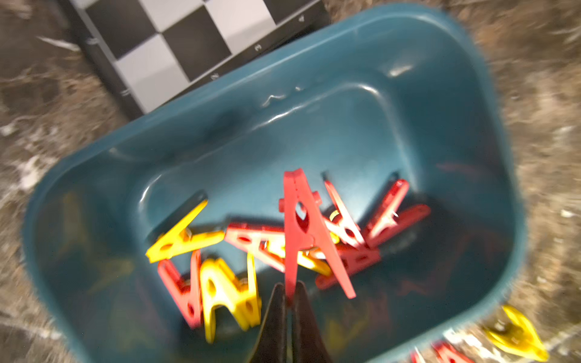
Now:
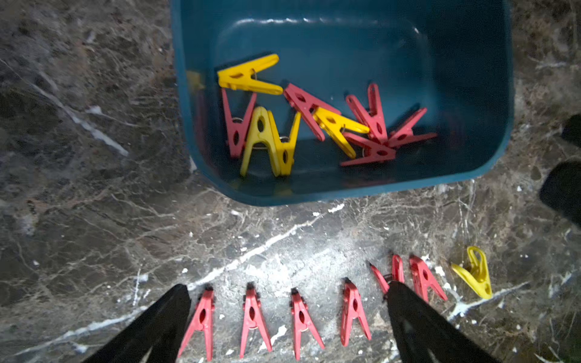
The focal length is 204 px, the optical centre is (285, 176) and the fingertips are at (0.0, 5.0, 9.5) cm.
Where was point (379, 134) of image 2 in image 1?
[352, 240]
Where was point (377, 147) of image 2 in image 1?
[354, 254]
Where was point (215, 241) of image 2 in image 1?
out of view
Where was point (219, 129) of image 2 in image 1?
[172, 303]
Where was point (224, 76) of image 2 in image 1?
[154, 254]
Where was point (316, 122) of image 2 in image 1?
[271, 256]
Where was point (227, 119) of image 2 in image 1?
[174, 295]
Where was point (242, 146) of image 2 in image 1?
[200, 315]
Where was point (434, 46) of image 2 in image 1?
[399, 97]
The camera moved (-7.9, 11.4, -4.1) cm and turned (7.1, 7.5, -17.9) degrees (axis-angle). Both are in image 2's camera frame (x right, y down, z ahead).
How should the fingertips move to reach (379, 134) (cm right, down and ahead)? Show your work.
Same point in image 1: (352, 240)
Lens distortion: small
Corrected for the turn = (352, 240) rotated by (-7.1, -7.5, 17.9) degrees = (299, 281)
Parallax in y = 281 - 134 = 147 px
Pixels from centre = 281 - 176 = 105 px
Depth = (focal length × move down - pixels from centre × move ahead) / parallax = (204 × 11.4 - 105 × (-4.1)) / 147 = (2325.6 - (-430.5)) / 147 = 2756.1 / 147 = 18.7 cm
Right of the camera ≈ 8.7 cm
Down from the camera ≈ -3.6 cm
Offset = (right, down, depth) - fingertips = (8.7, -3.6, 18.7) - (0.0, 5.0, 9.5) = (8.7, -8.6, 9.2) cm
Is that point where the fingertips would close? no
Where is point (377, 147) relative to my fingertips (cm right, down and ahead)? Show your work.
Same point in image 1: (354, 254)
Lens distortion: small
Corrected for the turn = (354, 254) rotated by (-7.1, -7.5, 17.9) degrees = (297, 296)
Parallax in y = 296 - 147 = 149 px
Pixels from centre = 296 - 176 = 120 px
Depth = (focal length × move down - pixels from centre × move ahead) / parallax = (204 × 11.4 - 120 × (-4.1)) / 149 = (2325.6 - (-492)) / 149 = 2817.6 / 149 = 18.9 cm
Right of the camera ≈ 8.6 cm
Down from the camera ≈ -2.5 cm
Offset = (right, down, depth) - fingertips = (8.6, -2.5, 18.9) - (0.0, 5.0, 9.5) = (8.6, -7.5, 9.4) cm
Is that point where the fingertips would close? no
